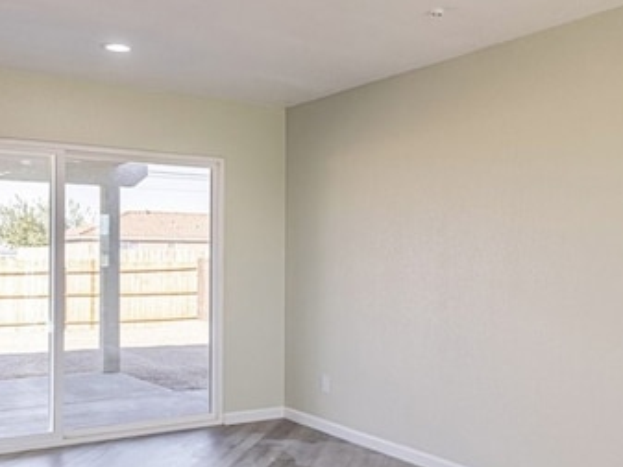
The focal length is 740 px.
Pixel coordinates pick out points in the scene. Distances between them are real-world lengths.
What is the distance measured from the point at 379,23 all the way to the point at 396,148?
126 centimetres

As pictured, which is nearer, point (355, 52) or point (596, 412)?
point (596, 412)

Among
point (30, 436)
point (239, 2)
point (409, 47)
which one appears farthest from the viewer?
point (30, 436)

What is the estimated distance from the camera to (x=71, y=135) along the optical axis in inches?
206

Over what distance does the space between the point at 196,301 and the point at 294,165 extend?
4.43 ft

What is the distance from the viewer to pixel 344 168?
5.47m

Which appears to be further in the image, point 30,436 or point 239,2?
point 30,436

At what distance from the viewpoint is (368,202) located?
5229 mm

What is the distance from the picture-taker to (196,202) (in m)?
5.84

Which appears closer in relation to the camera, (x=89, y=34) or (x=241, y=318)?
(x=89, y=34)

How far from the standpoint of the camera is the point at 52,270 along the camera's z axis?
5194 millimetres

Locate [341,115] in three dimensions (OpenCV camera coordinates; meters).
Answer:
(0.22, -0.87, 5.52)

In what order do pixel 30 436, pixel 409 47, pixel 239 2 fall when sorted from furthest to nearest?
pixel 30 436, pixel 409 47, pixel 239 2

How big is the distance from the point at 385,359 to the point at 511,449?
1180mm

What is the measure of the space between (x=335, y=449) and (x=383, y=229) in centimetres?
156

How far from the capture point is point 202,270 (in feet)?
19.2

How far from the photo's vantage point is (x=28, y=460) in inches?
189

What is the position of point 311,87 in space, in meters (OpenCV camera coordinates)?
(0.00, -1.05, 5.38)

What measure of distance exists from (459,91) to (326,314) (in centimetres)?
204

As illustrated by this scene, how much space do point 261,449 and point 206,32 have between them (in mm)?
2771

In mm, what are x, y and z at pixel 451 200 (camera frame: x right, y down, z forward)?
(861, -202, 4528)

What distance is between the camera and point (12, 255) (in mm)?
5112

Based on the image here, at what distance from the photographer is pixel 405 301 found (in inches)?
191
